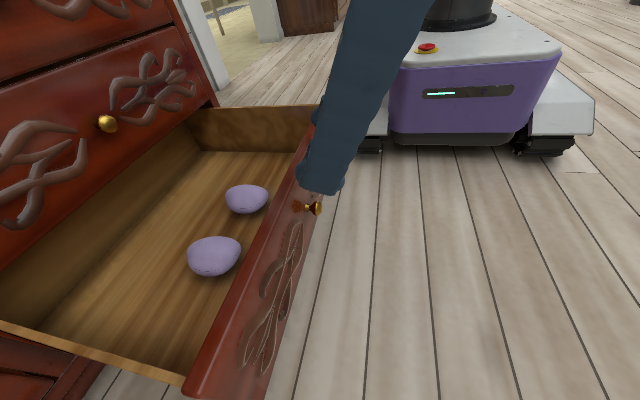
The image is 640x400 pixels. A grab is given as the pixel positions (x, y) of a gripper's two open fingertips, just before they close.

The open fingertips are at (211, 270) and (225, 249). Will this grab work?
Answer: No

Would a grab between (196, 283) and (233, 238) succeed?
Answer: Yes

